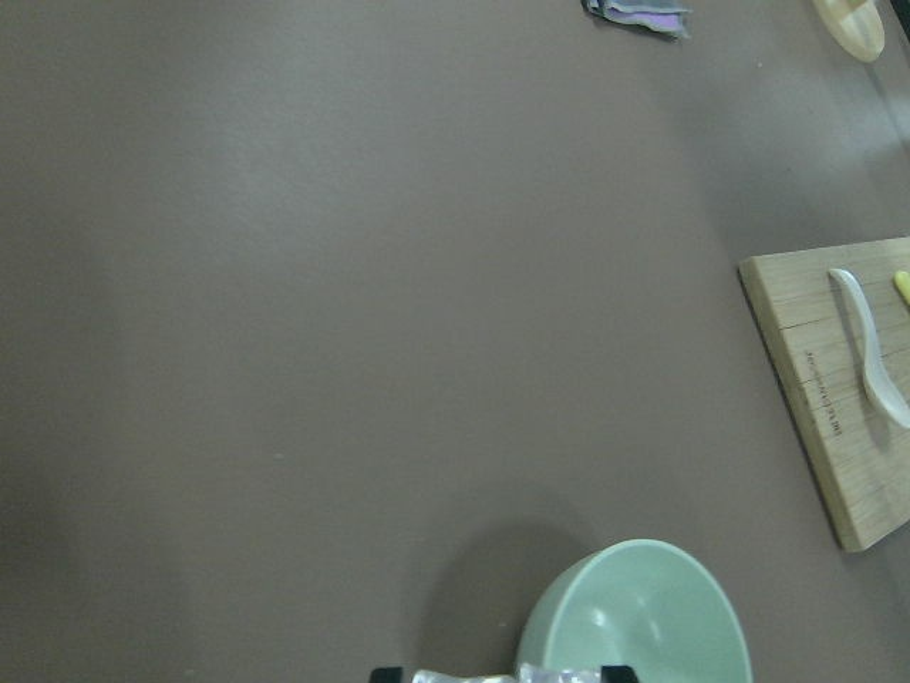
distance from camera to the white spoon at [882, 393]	0.550 meters.
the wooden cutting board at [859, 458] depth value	0.524 meters.
